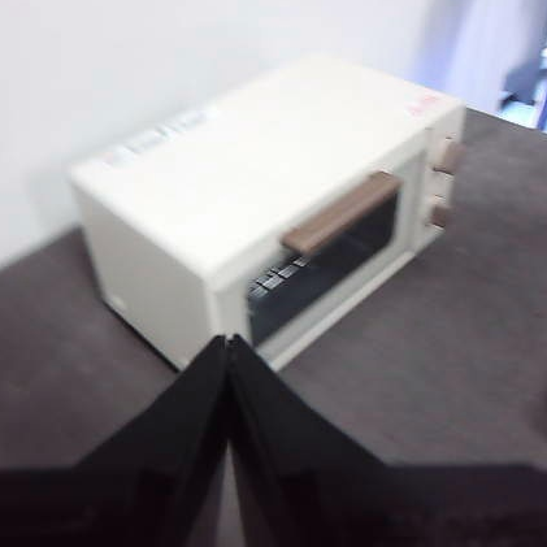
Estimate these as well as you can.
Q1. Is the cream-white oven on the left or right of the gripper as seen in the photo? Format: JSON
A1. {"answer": "right"}

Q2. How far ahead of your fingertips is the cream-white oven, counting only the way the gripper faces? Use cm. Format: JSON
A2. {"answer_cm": 35.9}

